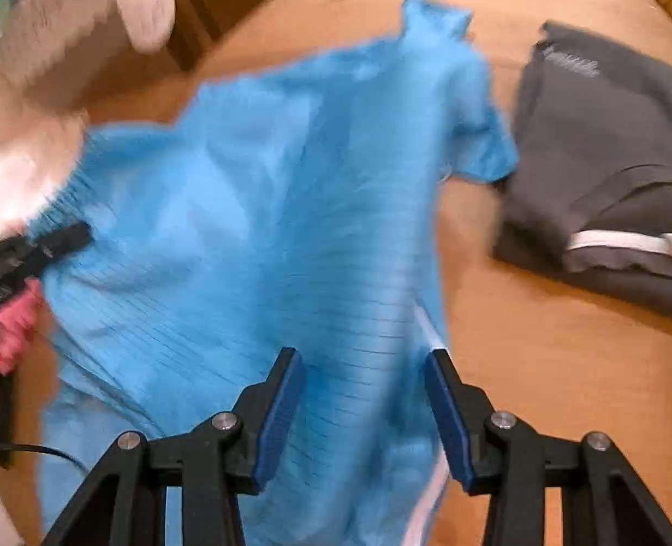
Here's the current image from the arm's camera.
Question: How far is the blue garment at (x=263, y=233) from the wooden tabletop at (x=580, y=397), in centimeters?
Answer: 21.0 centimeters

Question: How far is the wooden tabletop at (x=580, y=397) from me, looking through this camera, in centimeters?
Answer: 14.5 centimeters

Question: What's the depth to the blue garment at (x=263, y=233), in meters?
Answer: 0.193 meters

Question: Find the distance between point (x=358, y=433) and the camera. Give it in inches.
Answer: 4.3 inches

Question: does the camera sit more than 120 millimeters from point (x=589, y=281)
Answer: yes

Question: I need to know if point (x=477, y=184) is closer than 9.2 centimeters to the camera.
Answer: no

